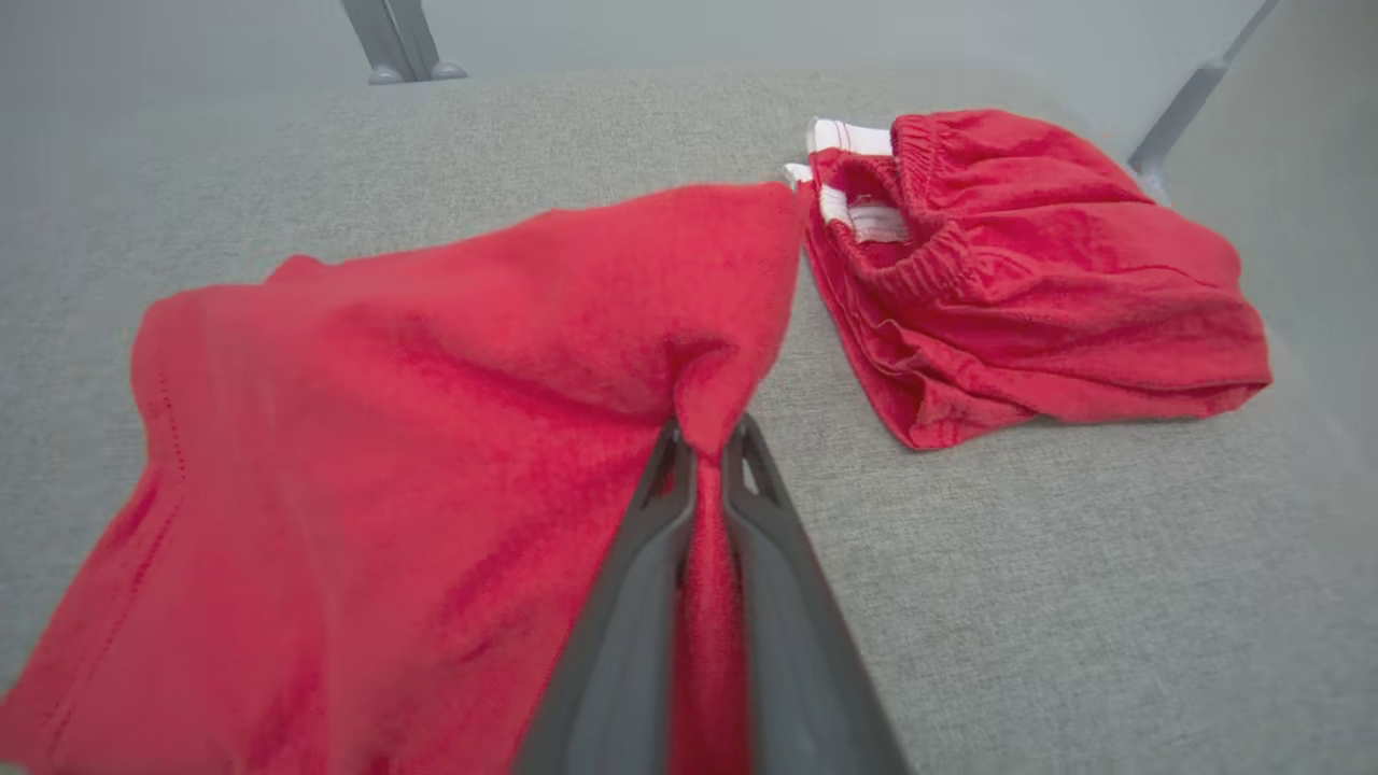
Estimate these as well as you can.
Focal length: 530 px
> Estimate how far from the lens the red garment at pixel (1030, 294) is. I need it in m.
Close to 0.176 metres.
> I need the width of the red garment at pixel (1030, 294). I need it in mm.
About 150 millimetres across.
